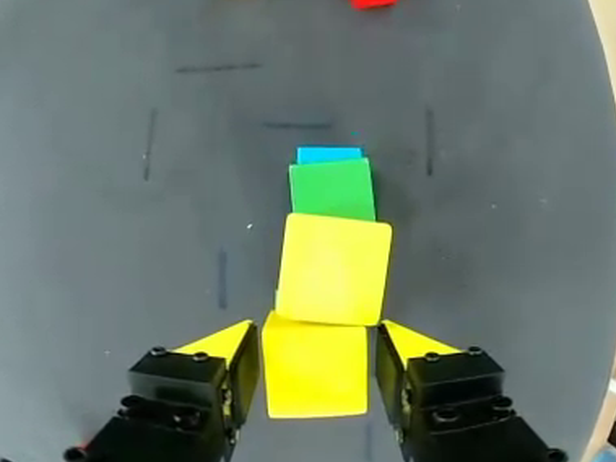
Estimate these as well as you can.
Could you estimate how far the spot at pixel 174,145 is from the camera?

18.3cm

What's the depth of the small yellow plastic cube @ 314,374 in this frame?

9.6cm

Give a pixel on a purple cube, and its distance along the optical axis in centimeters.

I don't see any purple cube in this image.

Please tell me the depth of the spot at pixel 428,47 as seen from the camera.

18.3cm

